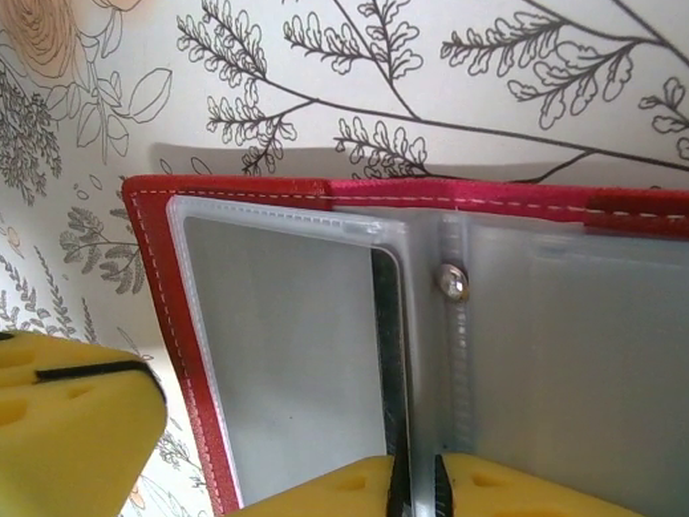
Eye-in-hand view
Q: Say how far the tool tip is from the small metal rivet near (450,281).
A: Approx. 3.8 centimetres
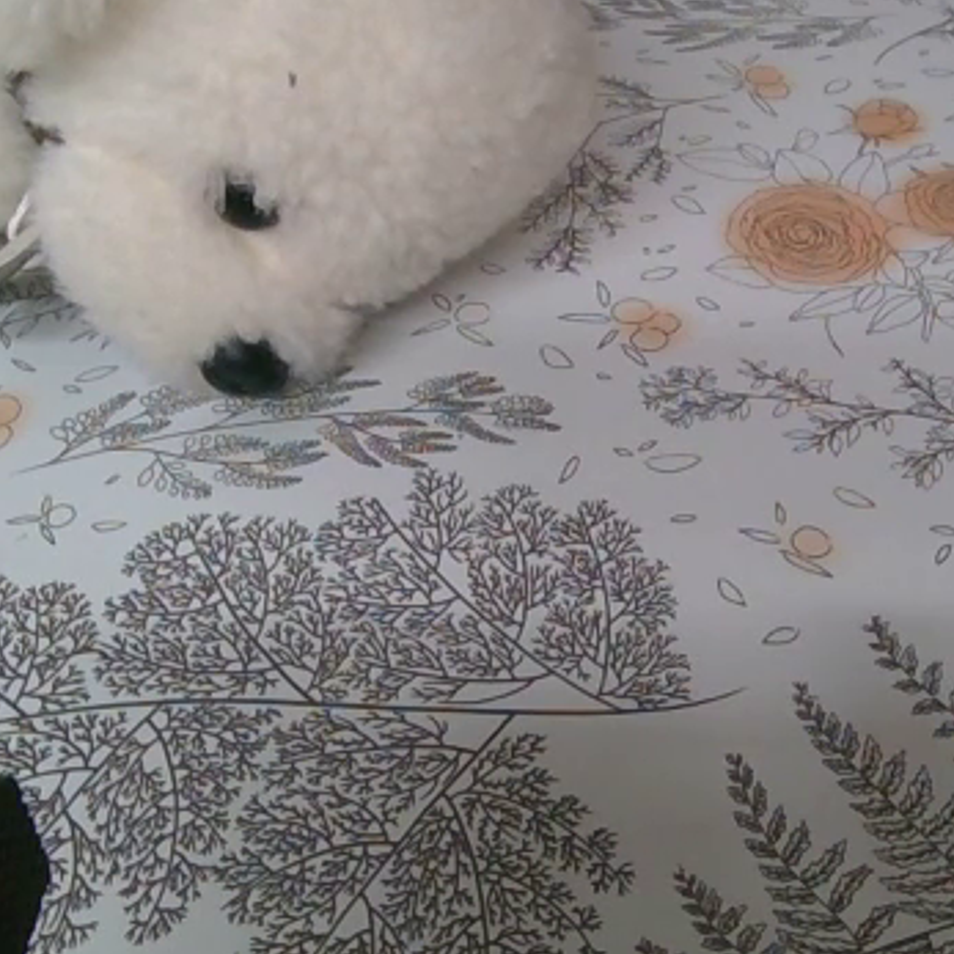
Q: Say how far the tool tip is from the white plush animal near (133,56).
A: Approx. 14.8 centimetres
